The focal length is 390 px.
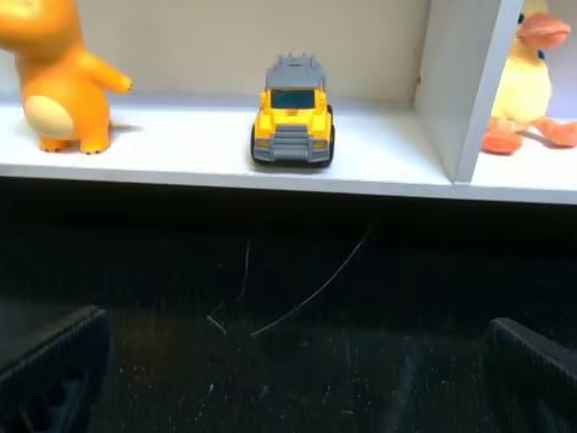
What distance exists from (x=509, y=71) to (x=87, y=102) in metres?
0.35

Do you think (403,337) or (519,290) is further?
(519,290)

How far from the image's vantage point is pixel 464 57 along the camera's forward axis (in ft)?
0.91

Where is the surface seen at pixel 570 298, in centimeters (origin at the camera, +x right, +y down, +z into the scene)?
(22.3, 6.5, 31.4)

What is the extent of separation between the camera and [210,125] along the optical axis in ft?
1.25

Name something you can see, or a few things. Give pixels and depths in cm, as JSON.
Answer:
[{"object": "truck", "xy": [292, 108], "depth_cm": 28.2}]

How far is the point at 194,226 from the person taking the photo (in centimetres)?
39.6

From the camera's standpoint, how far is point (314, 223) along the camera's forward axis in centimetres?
40.2

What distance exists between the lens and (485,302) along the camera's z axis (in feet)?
1.02

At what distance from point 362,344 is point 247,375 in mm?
84

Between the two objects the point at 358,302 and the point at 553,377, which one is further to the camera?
the point at 358,302

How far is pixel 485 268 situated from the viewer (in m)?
0.34

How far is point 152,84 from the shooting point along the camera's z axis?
0.46m

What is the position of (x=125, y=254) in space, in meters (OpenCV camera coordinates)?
(-0.152, 0.035, 0.358)

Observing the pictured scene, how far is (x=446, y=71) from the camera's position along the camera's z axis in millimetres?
316

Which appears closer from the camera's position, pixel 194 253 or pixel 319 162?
pixel 319 162

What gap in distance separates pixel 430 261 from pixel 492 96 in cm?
15.4

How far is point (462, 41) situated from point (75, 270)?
1.198ft
